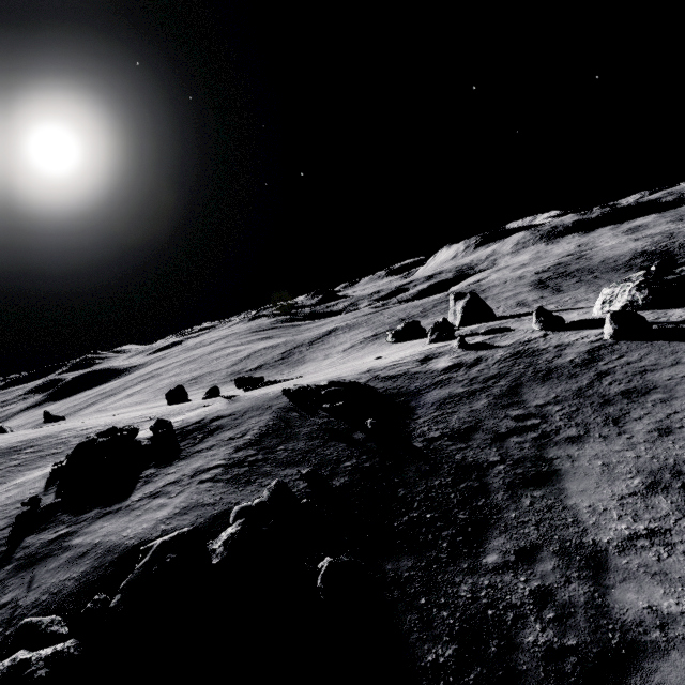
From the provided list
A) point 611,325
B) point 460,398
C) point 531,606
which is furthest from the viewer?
point 611,325

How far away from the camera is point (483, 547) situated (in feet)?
23.3

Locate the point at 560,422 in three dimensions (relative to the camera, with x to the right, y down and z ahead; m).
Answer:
(6.84, 2.50, 10.76)

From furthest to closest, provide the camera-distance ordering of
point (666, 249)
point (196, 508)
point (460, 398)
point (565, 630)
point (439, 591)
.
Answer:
point (666, 249), point (460, 398), point (196, 508), point (439, 591), point (565, 630)

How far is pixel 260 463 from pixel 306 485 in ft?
7.17

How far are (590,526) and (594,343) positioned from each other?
11.8 meters

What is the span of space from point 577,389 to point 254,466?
38.3ft

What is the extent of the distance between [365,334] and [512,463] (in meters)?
56.4

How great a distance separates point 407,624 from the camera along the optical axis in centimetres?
597

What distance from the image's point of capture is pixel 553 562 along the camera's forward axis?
652 centimetres

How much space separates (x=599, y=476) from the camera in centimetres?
826

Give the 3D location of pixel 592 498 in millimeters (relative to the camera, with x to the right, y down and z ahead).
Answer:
(5647, 3518, 7738)

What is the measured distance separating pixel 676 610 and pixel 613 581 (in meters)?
0.80

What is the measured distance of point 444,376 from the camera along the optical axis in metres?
16.8

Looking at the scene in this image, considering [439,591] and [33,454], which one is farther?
[33,454]

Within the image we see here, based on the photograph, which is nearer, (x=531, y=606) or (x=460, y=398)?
(x=531, y=606)

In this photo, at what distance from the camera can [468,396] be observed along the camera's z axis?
13883 mm

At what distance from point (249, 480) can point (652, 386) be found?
13.3 m

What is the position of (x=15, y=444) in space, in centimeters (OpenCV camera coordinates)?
(-2327, 727, 2438)

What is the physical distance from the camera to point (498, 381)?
48.1ft

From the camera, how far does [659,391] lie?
10930 mm

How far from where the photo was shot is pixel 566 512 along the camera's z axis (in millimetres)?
7559
